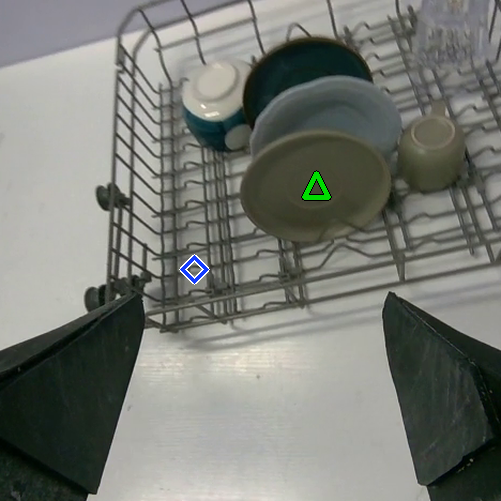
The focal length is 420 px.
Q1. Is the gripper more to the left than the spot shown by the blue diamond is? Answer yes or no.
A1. no

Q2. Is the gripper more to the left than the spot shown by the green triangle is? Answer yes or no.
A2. yes

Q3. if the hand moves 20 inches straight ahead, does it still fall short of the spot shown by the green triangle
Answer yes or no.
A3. no

